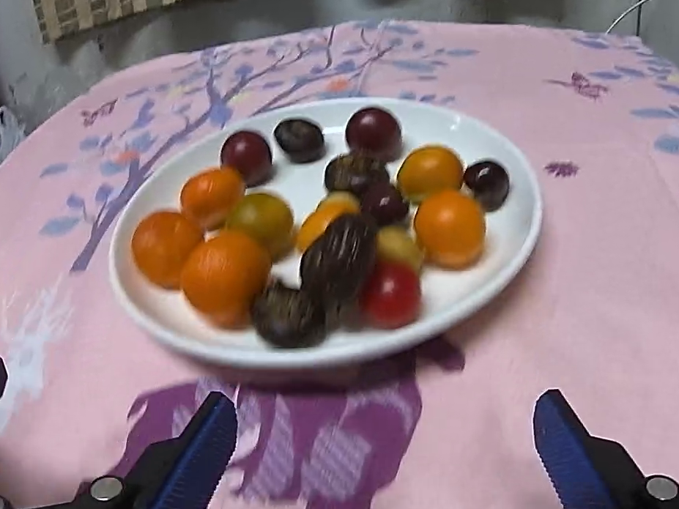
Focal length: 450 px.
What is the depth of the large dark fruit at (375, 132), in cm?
32.1
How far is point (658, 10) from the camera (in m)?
0.835
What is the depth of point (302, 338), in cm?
19.1
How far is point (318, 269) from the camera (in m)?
0.183
